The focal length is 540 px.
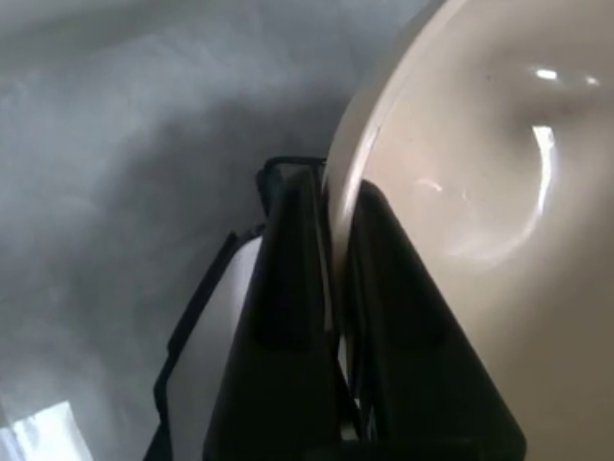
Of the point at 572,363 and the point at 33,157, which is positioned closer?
the point at 572,363

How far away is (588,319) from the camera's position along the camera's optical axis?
0.171 m

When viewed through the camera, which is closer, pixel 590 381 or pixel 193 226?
pixel 590 381

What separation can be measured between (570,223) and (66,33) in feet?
1.360

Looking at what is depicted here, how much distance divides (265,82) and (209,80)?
67 millimetres

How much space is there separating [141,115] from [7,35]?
0.777 feet

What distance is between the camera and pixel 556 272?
0.176 metres

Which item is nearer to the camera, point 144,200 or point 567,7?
point 567,7

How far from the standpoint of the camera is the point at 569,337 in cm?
16.9

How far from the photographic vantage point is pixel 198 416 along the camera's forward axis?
45.3cm

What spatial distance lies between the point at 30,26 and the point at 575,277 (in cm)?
39.9

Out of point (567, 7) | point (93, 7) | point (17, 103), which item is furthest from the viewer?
point (17, 103)

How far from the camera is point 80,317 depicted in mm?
648

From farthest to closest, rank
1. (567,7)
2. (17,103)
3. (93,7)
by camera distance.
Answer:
1. (17,103)
2. (93,7)
3. (567,7)

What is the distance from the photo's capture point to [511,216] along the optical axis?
6.83 inches

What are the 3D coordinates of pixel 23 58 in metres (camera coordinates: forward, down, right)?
(0.453, -0.152, -0.250)

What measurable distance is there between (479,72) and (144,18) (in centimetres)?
39.1

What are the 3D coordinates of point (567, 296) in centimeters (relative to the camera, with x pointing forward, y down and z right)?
(17.4, 2.1, 8.4)

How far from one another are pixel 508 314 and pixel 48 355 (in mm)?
629

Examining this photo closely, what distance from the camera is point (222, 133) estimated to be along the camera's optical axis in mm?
639

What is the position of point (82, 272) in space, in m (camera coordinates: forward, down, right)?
(0.637, 0.051, -0.274)

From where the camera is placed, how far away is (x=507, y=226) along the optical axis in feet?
0.570

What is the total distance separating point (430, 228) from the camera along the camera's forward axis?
0.534ft
